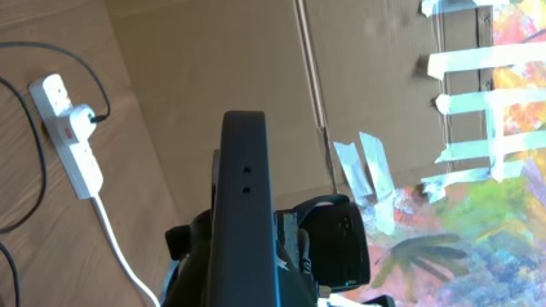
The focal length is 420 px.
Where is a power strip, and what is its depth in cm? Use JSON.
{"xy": [60, 112], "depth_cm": 63.0}
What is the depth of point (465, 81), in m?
1.00
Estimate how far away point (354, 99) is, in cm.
102.7
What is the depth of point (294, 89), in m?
1.02
